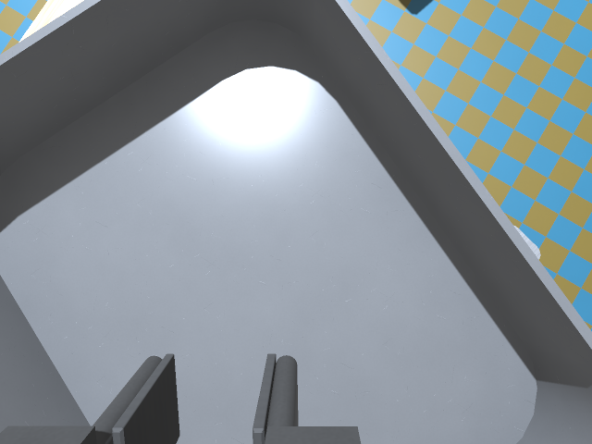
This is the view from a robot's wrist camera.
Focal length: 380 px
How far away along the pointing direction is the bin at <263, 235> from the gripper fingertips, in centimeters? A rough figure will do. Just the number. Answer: 11
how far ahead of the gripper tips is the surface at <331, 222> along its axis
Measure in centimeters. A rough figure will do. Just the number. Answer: 11
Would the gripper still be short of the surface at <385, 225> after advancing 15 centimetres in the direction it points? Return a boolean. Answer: False
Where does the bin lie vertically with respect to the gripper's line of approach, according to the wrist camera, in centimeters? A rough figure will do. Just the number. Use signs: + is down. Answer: -2
